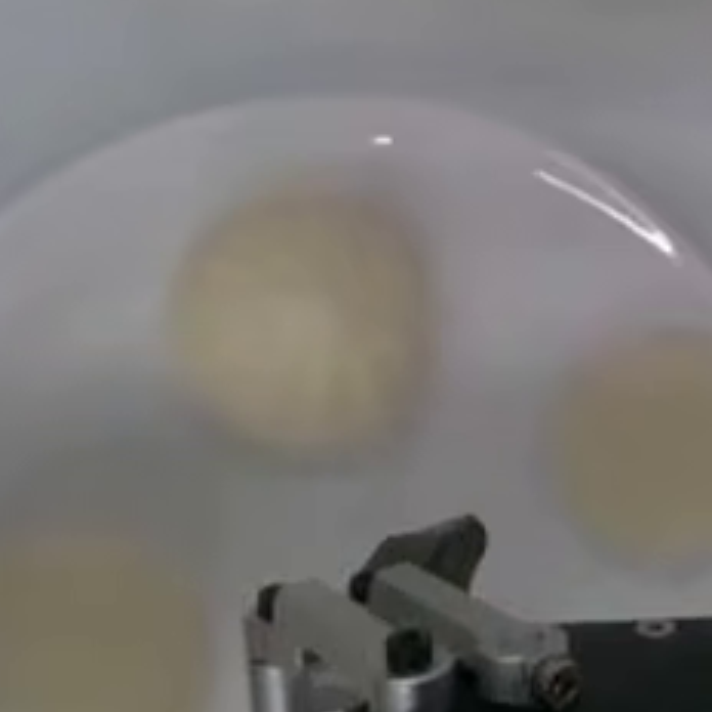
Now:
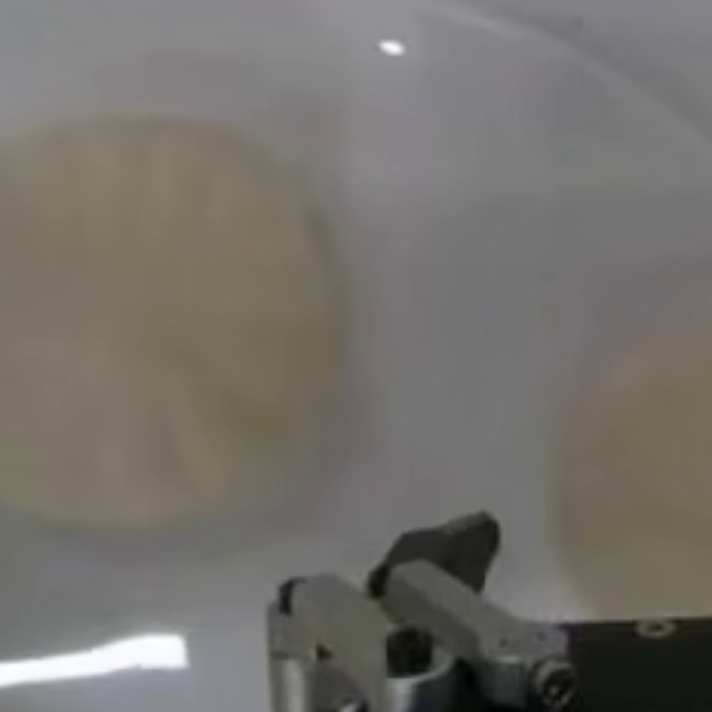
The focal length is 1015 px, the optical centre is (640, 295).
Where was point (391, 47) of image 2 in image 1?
[446, 154]
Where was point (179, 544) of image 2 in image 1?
[302, 476]
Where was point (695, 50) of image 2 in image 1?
[644, 161]
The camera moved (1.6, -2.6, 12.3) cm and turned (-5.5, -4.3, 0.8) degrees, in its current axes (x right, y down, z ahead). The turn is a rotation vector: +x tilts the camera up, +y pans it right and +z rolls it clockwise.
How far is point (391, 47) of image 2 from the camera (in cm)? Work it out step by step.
In image 1: (446, 154)
Lens distortion: small
Without the rotation = (446, 154) rotated by (5.5, 4.3, -0.8) degrees = (519, 57)
Parallax in x = 519 - 391 = 128 px
Pixels from centre = 519 - 640 = -121 px
Depth = (focal length * move right - pixels from centre * move ahead) / parallax = (1015 * 1.6 - (-121) * 12.3) / 128 = (1624 - (-1488.3)) / 128 = 3112.3 / 128 = 24.3 cm
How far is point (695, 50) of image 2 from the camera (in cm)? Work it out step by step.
In image 1: (644, 161)
Lens distortion: small
Without the rotation = (644, 161) rotated by (5.5, 4.3, -0.8) degrees = (719, 59)
Parallax in x = 719 - 695 = 24 px
Pixels from centre = 719 - 640 = 79 px
Depth = (focal length * move right - pixels from centre * move ahead) / parallax = (1015 * 1.6 - 79 * 12.3) / 24 = (1624 - 971.7) / 24 = 652.3 / 24 = 27.2 cm
